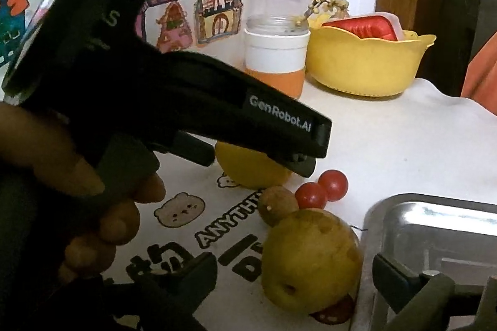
Prompt: How wide is the pear at pixel x=312, y=257 where the fingers would close on it?
Response: 48mm

Prompt: Distance of the lemon at pixel x=250, y=169 from the lens?
Response: 231mm

Prompt: how far away is the metal tray from the camera in this shot
Response: 206mm

Prompt: Calculate the distance from the pear at pixel x=312, y=257 to the metal tray at pixel x=470, y=242.
Response: 144mm

